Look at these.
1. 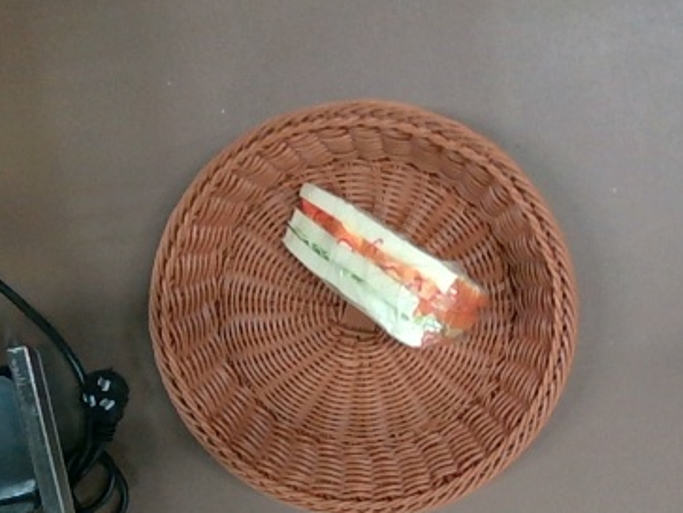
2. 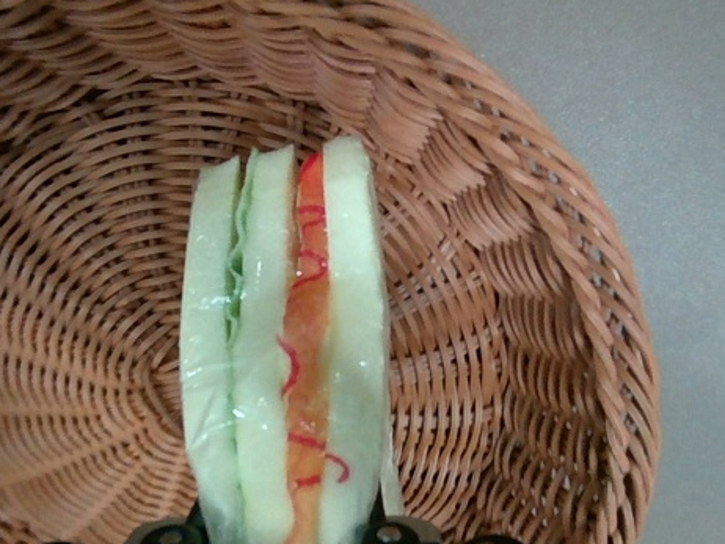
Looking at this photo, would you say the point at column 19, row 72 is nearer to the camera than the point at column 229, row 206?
no
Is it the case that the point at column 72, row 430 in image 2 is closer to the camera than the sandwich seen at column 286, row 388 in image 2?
no
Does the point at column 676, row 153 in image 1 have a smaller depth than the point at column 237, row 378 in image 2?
no
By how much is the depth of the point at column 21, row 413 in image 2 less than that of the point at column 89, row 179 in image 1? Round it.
33 cm
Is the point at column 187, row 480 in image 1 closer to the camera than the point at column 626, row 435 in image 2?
no
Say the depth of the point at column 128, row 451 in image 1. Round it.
59 cm
